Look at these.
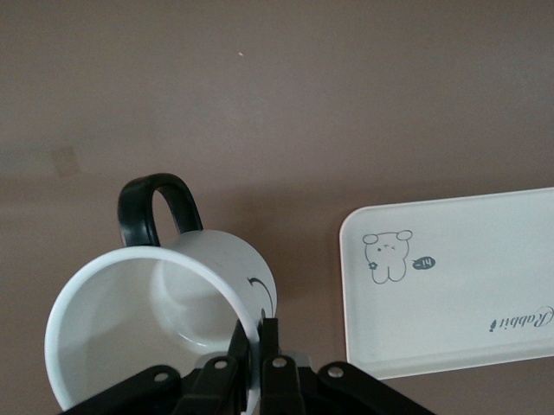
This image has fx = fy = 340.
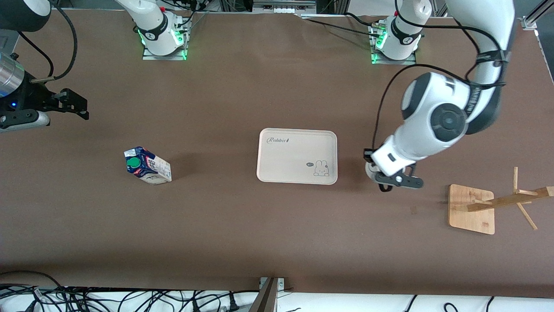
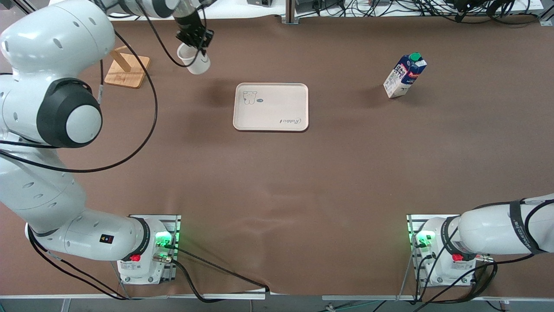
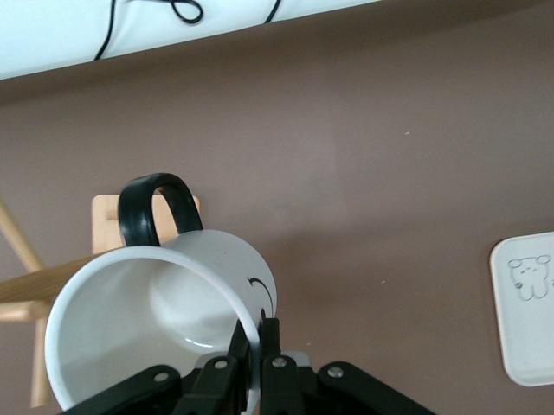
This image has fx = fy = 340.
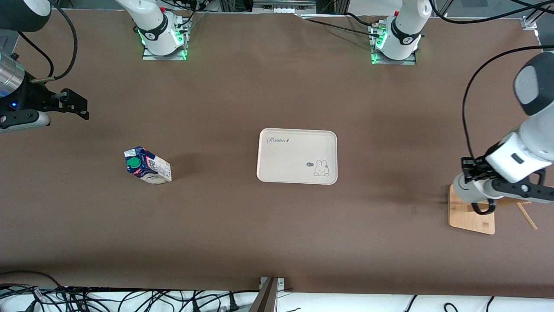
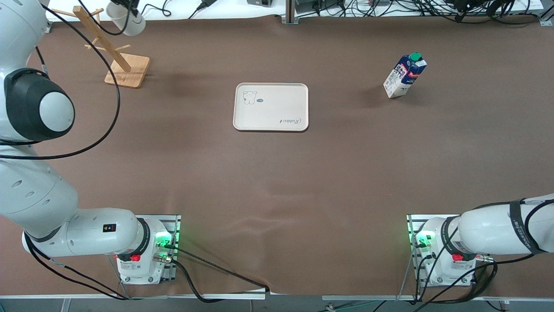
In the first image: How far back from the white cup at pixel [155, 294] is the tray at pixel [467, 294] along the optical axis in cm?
21.0 centimetres.
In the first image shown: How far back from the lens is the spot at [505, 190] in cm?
39.2 centimetres.
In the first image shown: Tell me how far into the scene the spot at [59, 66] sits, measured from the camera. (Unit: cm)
33.3 centimetres.
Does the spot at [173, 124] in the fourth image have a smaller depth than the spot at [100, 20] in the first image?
No.
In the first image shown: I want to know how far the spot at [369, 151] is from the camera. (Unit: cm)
37.2 centimetres.
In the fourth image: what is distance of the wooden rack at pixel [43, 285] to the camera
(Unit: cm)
26.6 centimetres.
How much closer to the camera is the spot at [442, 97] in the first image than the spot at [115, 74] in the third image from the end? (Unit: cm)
12.5 centimetres.
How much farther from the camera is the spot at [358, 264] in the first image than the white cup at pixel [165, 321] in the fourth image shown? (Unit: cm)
18.7 centimetres.
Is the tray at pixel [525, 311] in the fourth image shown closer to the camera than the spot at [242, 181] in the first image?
No.
